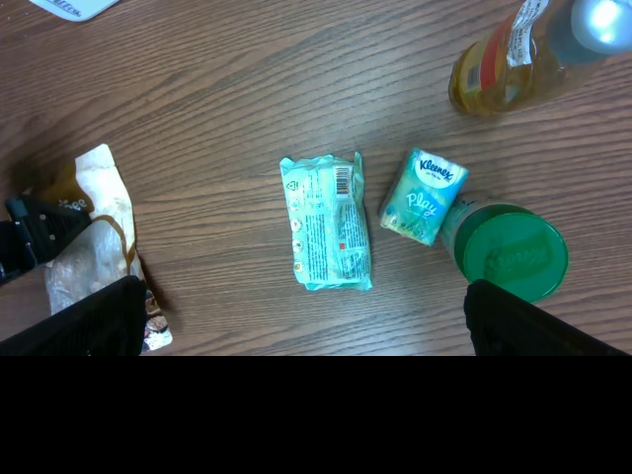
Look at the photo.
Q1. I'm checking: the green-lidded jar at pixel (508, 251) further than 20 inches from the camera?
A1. No

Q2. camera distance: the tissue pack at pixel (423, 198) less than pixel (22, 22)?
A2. Yes

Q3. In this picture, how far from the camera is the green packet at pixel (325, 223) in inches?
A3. 12 inches, roughly.

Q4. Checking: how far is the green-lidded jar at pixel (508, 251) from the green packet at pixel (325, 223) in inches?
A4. About 6 inches, straight-line.

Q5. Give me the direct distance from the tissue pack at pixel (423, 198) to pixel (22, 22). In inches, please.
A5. Approximately 18 inches.

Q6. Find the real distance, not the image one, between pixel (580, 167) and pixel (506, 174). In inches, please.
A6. Around 2 inches.

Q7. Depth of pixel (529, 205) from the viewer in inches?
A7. Roughly 11 inches from the viewpoint.

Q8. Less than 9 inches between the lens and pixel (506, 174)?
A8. No

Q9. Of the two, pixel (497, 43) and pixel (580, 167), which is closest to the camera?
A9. That's pixel (497, 43).

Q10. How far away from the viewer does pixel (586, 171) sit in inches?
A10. It's roughly 11 inches from the lens.

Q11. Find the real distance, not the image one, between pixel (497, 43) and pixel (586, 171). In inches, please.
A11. I get 7 inches.

